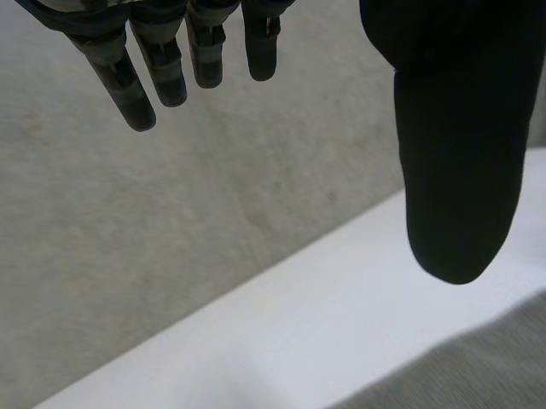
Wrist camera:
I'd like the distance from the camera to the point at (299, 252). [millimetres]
About 686 millimetres

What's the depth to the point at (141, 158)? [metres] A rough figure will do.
About 0.57 metres

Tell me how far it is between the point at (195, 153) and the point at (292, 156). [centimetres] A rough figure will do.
About 20 centimetres

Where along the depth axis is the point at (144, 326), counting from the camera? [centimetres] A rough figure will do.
About 60 centimetres

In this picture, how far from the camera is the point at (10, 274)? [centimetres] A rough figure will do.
About 51 centimetres

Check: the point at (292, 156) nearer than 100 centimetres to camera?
Yes

